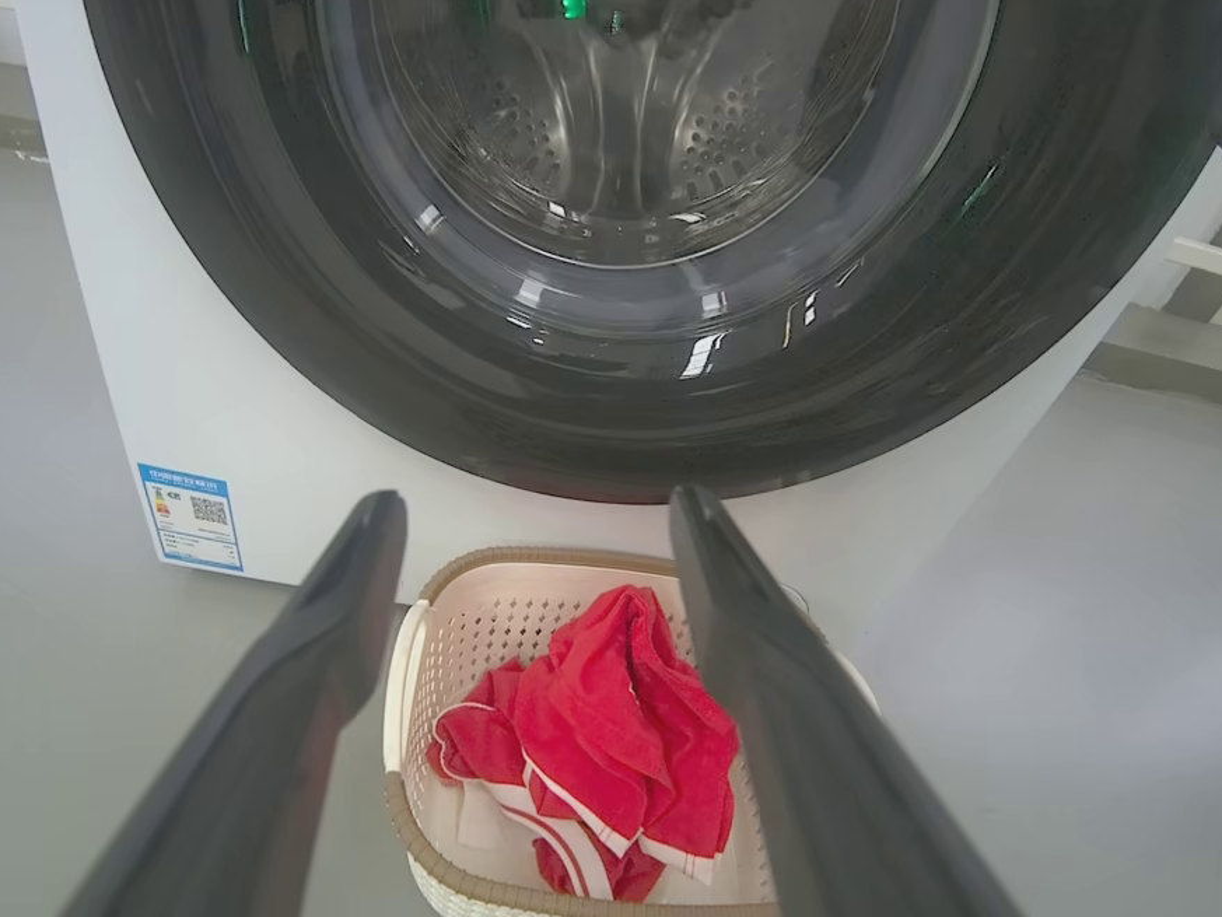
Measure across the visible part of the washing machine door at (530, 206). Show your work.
Actual size ≈ 49.3 cm
Endpoints: (164, 206), (1176, 206)
Size in the image = 1176 − 164 = 1012 px
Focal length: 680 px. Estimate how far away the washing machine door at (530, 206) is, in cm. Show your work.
Distance = focal length × actual size / size in the image = 680 × 49.3 / 1012 = 33.1 cm
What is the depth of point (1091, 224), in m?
0.30
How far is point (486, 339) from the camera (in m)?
0.41
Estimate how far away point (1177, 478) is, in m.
1.12
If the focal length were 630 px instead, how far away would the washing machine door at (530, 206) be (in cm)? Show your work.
Distance = focal length × actual size / size in the image = 630 × 49.3 / 1012 = 30.7 cm
